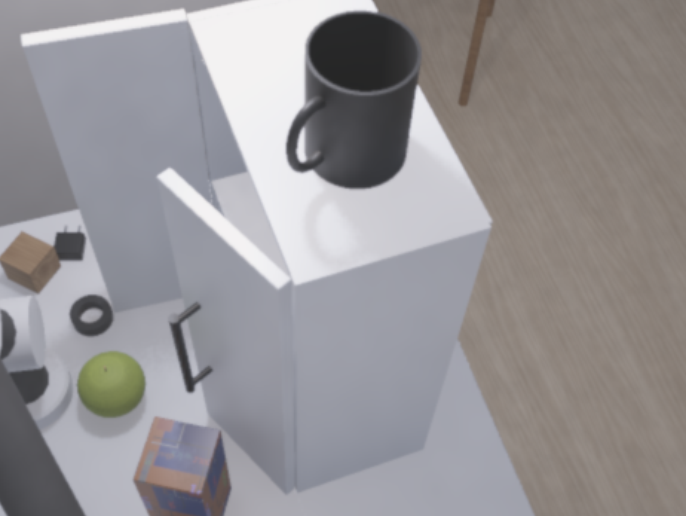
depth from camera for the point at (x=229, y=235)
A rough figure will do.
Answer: 741 mm from the camera.
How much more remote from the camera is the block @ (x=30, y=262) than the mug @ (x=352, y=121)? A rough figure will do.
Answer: About 532 mm further away.
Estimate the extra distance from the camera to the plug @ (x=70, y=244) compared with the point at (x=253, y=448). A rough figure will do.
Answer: The plug @ (x=70, y=244) is farther by 187 mm.
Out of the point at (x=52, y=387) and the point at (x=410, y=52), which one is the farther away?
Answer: Probably the point at (x=52, y=387).
